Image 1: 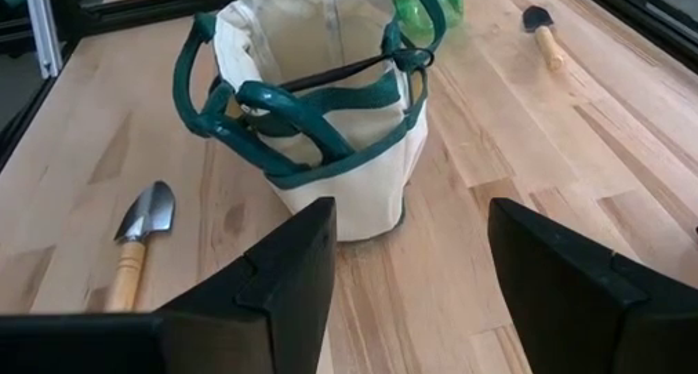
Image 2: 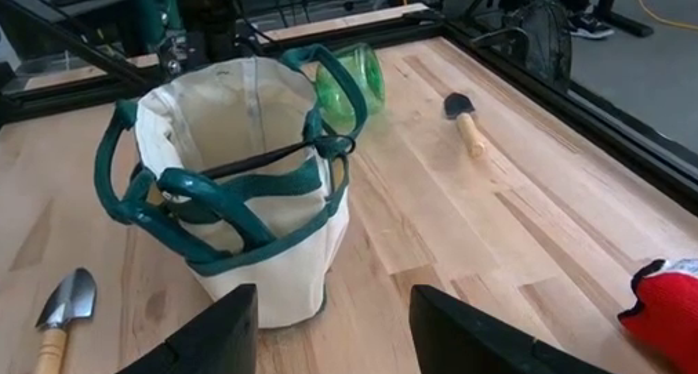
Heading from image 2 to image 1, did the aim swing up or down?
down
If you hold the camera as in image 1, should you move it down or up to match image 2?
up
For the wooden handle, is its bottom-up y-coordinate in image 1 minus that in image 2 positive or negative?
positive
